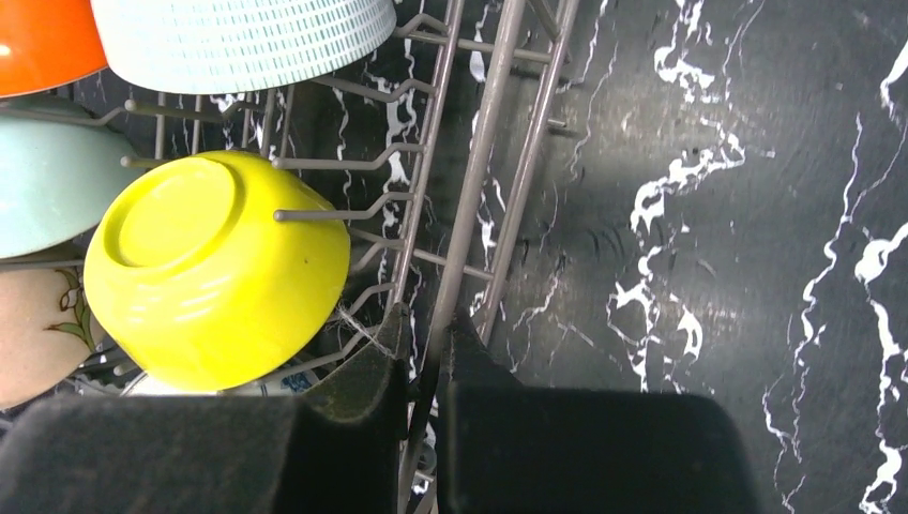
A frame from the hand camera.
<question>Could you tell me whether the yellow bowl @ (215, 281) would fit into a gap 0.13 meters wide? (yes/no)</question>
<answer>yes</answer>
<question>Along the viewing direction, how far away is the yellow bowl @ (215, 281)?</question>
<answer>0.175 meters</answer>
